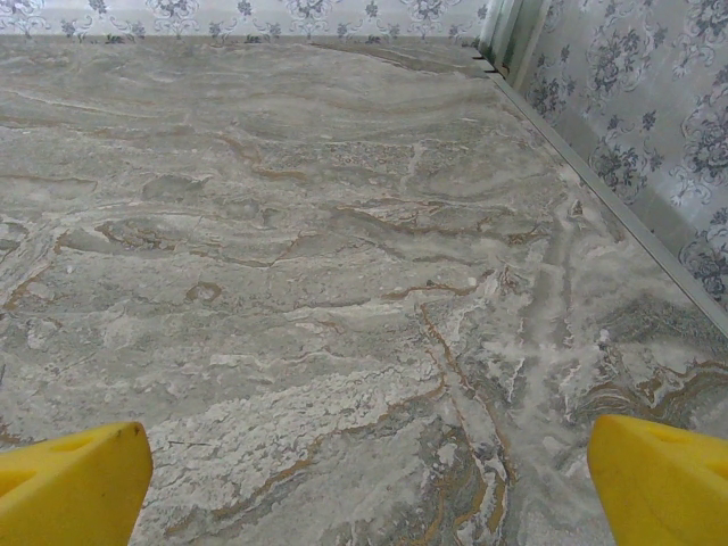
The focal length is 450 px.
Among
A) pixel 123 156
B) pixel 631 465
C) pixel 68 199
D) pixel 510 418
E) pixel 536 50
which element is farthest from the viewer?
pixel 536 50

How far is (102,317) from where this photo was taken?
18.1 centimetres

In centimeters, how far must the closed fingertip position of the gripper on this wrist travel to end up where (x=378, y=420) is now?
7.3

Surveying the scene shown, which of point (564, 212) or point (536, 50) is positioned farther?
point (536, 50)

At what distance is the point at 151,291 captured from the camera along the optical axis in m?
0.192

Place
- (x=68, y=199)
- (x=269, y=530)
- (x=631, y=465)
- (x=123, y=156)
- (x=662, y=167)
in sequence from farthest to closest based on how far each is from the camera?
(x=662, y=167) > (x=123, y=156) > (x=68, y=199) > (x=269, y=530) > (x=631, y=465)

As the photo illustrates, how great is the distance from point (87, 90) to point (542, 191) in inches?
12.00

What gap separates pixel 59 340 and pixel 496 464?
0.172m

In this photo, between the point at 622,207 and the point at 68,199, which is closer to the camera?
the point at 68,199

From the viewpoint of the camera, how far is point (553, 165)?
0.292m

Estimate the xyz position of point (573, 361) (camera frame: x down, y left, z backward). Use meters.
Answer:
(0.038, -0.090, -0.191)

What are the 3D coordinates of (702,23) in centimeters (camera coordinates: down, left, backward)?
(-16.2, -21.7, -28.5)

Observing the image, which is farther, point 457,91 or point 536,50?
point 536,50

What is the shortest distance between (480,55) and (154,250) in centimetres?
38.7

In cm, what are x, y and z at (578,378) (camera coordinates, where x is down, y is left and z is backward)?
(4.4, -8.9, -18.5)

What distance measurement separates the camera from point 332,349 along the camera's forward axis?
0.182 m

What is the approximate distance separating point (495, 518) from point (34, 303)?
7.72 inches

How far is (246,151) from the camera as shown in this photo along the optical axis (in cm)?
26.7

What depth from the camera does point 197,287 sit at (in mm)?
196

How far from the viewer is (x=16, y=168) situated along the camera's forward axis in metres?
0.236

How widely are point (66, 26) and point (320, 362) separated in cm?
37.5

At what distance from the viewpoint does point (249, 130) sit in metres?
0.283

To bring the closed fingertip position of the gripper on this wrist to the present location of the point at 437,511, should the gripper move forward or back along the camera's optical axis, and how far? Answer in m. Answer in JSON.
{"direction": "forward", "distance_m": 0.052}

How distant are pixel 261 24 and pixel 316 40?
0.051 metres

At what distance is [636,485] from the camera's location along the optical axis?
0.262 feet

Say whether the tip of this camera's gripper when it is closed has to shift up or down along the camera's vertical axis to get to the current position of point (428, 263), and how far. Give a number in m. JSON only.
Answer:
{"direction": "up", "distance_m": 0.040}

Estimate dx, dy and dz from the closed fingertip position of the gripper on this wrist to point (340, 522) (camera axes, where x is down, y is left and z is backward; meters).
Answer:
(0.044, 0.009, -0.047)
